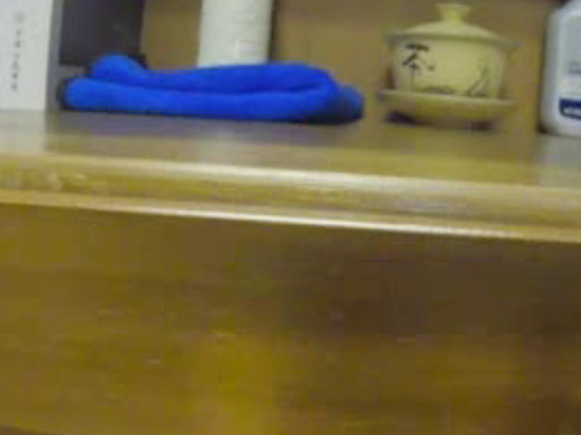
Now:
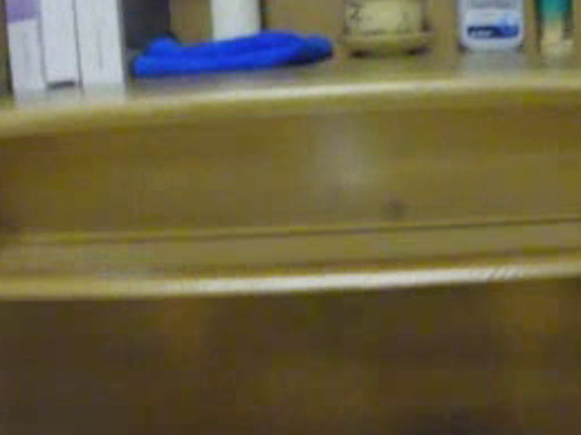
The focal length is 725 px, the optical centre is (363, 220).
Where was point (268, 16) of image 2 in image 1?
[278, 46]
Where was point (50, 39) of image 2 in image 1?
out of view
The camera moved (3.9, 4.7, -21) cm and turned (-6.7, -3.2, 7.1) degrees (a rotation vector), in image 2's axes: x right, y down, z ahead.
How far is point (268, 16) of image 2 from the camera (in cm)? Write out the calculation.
Match in image 1: (278, 46)
Lens distortion: too large to triangulate
Estimated depth ≈ 66.8 cm
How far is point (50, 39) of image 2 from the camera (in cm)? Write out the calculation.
Match in image 1: out of view, so can't triangulate
Estimated depth ≈ 52.4 cm
